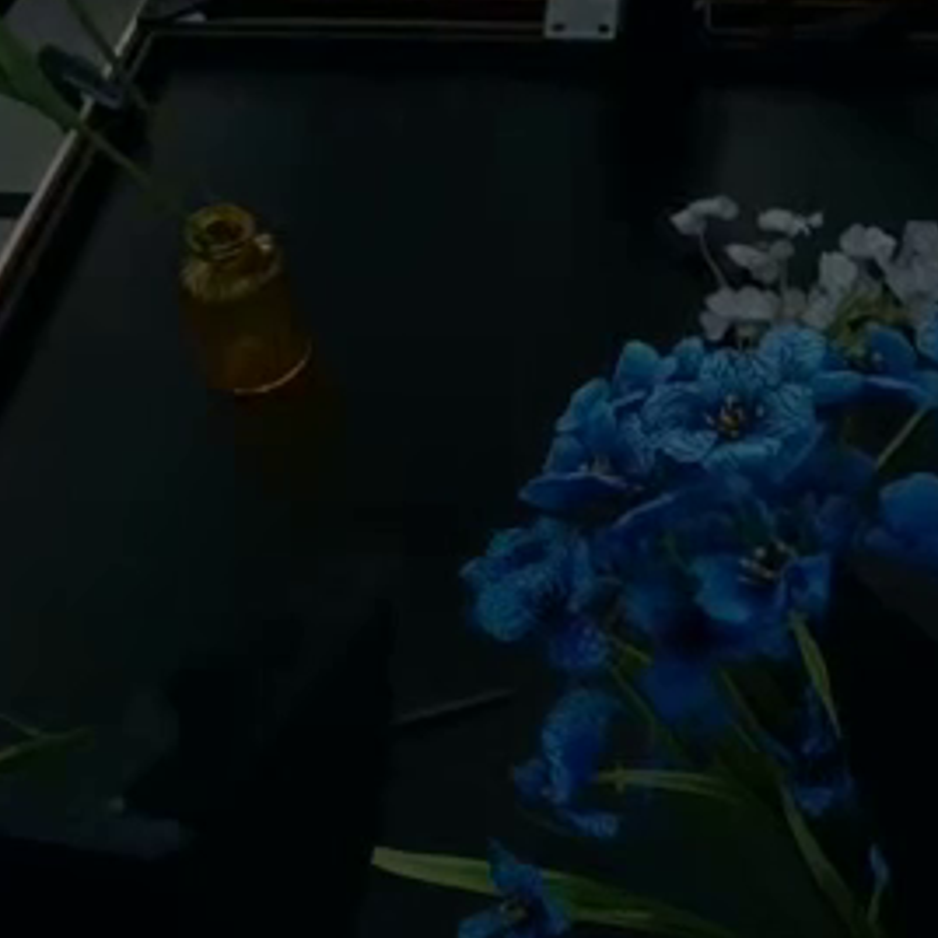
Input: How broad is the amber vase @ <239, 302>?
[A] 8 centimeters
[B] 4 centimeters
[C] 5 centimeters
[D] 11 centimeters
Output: [C]
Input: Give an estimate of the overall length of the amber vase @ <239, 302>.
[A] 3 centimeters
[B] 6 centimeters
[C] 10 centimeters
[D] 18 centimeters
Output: [C]
